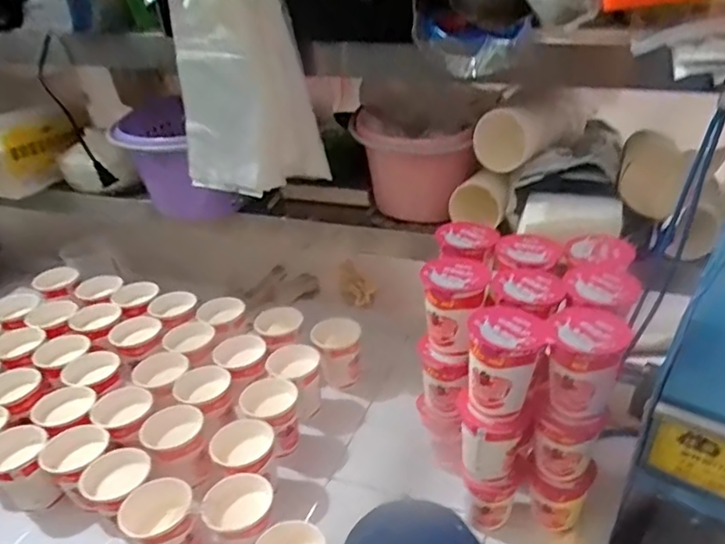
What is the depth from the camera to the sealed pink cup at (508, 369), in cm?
51.3
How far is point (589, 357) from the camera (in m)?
0.468
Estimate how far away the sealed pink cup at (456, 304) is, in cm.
58.4
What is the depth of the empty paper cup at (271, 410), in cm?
69.2
